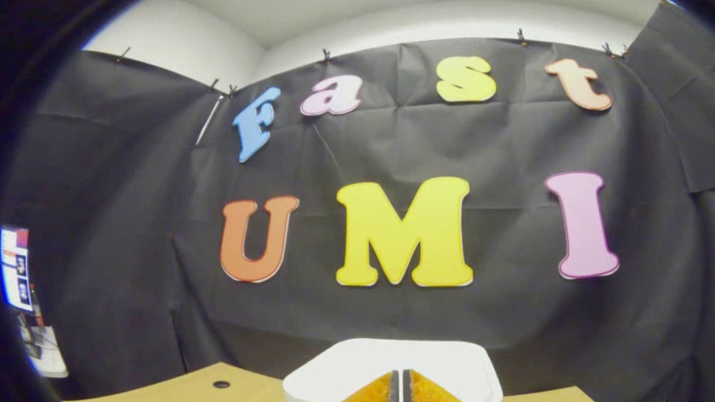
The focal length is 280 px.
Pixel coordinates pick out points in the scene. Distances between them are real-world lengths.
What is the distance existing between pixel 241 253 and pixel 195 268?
262 millimetres

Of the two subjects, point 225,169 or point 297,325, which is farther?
point 225,169

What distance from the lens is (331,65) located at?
1.063 metres

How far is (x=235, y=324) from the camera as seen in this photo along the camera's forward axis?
746mm

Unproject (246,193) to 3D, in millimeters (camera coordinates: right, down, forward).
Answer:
(-395, -45, 918)

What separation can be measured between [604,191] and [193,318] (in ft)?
4.693

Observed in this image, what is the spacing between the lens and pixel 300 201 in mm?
823

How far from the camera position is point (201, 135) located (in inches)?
45.18

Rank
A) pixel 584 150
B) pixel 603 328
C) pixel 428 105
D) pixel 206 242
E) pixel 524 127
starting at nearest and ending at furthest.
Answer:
pixel 603 328
pixel 584 150
pixel 524 127
pixel 428 105
pixel 206 242

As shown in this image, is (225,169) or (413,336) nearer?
(413,336)

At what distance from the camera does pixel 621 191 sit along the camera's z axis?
0.453 m

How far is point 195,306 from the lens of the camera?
2.778ft

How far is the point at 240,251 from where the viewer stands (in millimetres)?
825

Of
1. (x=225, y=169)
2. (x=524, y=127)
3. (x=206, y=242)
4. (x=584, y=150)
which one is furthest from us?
(x=225, y=169)

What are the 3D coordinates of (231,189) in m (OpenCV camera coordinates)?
(-0.478, -0.067, 0.957)

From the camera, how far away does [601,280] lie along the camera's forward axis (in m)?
0.424

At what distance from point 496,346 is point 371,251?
41.6 centimetres

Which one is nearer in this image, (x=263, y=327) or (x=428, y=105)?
(x=263, y=327)

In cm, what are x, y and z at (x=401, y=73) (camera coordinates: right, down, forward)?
(13.3, -53.7, 88.7)

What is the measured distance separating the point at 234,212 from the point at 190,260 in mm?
297

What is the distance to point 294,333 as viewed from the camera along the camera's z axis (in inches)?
26.26

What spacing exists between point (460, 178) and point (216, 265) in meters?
0.849

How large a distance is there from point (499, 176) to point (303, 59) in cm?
114.6
